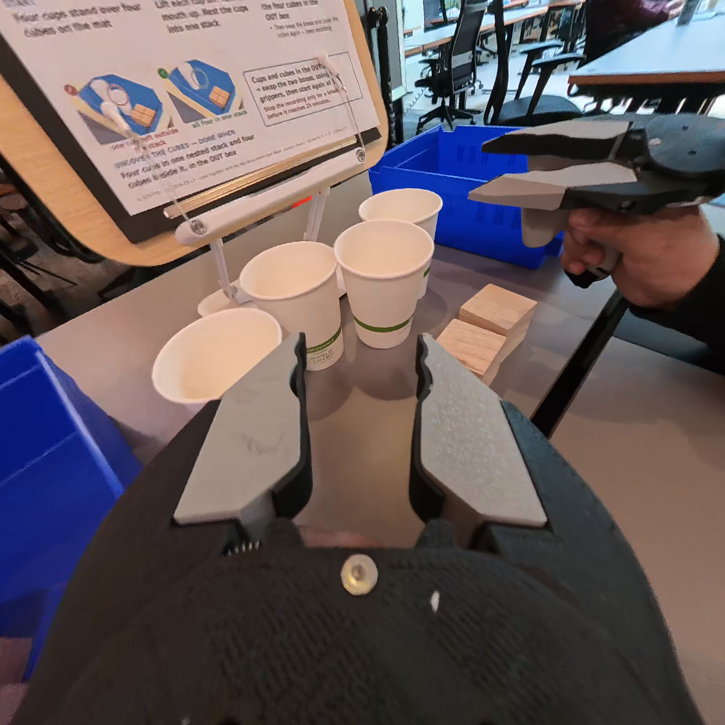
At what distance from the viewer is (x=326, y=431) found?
283 millimetres

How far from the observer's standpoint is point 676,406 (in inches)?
10.14

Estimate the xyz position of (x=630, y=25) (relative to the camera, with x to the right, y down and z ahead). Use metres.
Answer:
(1.833, -2.300, 2.079)

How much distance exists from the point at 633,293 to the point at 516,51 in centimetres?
672.0

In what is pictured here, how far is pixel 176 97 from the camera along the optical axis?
24.1cm

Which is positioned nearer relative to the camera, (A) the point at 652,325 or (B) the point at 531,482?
(B) the point at 531,482

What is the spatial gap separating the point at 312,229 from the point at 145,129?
22.0 centimetres

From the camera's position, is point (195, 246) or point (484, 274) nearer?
point (195, 246)

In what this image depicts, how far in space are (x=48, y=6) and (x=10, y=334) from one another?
2.493 metres

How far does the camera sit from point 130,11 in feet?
0.711

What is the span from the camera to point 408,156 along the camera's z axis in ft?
1.694

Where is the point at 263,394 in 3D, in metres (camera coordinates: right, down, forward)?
(-0.031, 0.010, 0.093)

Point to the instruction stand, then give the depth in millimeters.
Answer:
(188,129), 249 millimeters

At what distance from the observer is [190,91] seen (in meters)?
0.245

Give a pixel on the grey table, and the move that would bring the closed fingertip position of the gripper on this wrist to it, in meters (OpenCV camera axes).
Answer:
(627, 451), offset (0.208, 0.085, 0.086)

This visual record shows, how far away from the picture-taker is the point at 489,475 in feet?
0.229

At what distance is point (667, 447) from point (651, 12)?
3427 millimetres

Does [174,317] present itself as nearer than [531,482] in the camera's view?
No

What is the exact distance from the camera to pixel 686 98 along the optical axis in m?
1.161
